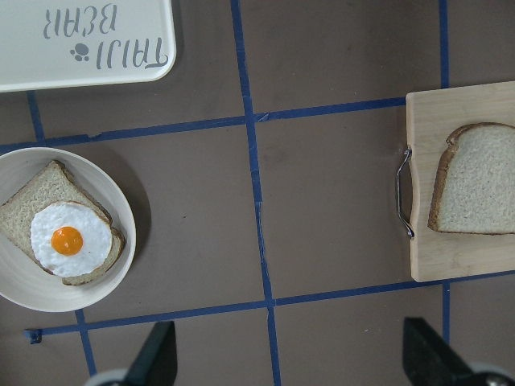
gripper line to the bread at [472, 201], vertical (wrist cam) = Up by 1.5 centimeters.
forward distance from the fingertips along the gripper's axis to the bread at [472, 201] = 29.5 centimeters.
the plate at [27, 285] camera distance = 46.2 centimeters.
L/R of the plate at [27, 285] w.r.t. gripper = Left.
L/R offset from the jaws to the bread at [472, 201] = Right by 24.5 centimeters.
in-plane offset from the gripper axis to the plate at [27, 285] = Left by 30.0 centimeters / down by 9.1 centimeters.
